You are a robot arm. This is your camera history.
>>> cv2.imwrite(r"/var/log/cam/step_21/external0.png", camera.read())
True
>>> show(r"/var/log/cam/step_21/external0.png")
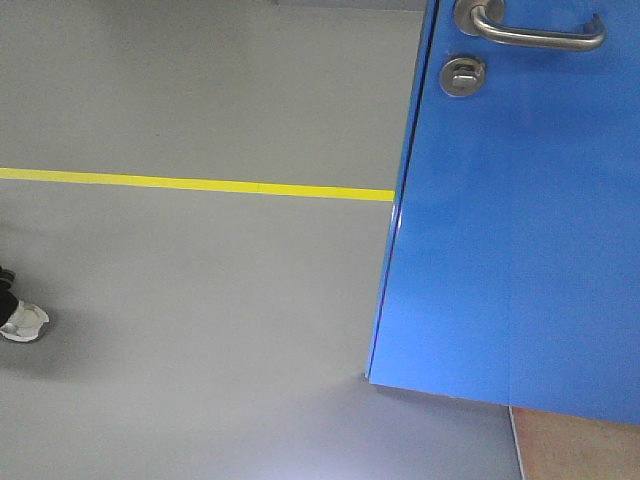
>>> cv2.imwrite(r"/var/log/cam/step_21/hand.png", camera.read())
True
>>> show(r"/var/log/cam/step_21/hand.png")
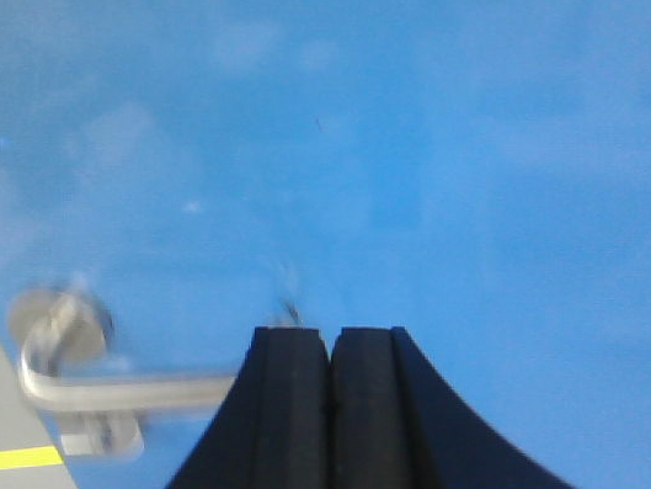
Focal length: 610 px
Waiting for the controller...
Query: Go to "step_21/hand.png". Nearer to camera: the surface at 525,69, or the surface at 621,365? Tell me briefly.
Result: The surface at 525,69 is closest.
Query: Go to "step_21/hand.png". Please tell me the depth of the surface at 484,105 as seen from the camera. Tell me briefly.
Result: Somewhere near 274 mm.
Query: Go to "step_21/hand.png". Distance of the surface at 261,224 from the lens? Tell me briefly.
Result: It's 317 mm away.
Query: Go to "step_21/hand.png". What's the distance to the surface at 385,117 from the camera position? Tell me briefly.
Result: Maybe 280 mm.
